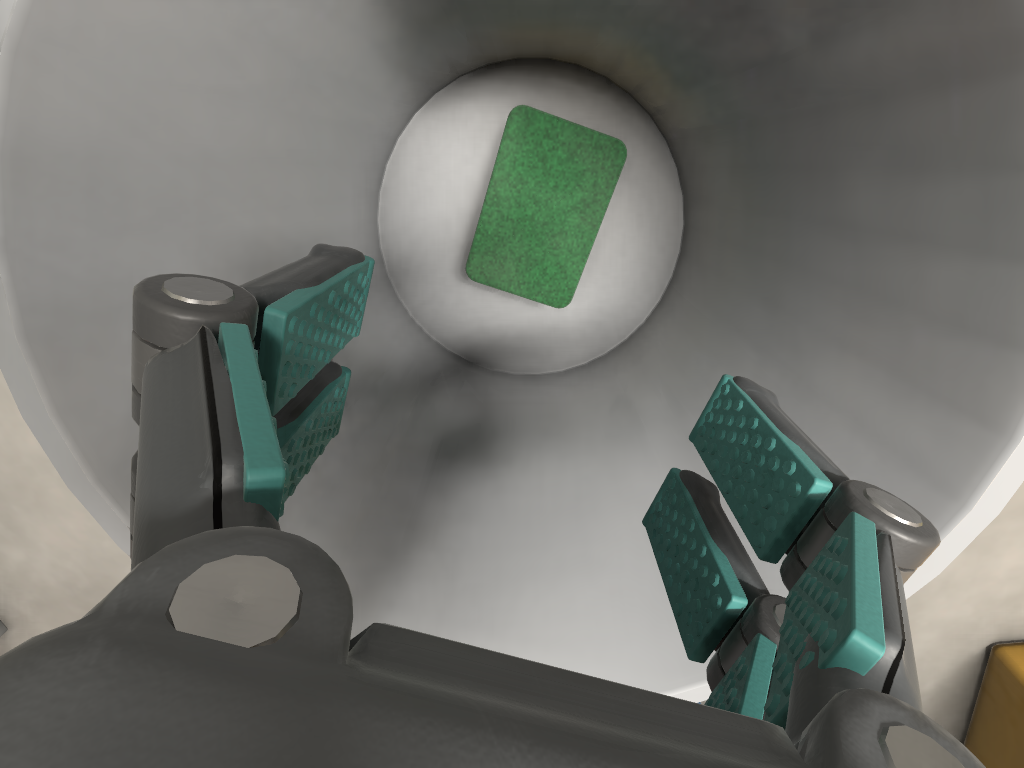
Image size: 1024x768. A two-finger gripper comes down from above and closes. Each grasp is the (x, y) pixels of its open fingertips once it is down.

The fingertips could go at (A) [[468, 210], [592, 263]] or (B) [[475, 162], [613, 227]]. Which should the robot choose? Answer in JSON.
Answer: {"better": "B", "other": "blocked"}

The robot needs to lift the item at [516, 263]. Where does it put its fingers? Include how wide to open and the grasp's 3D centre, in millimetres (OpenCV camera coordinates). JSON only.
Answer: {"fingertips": [[469, 183], [610, 232]], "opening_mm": 87, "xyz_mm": [17, -103, 303]}

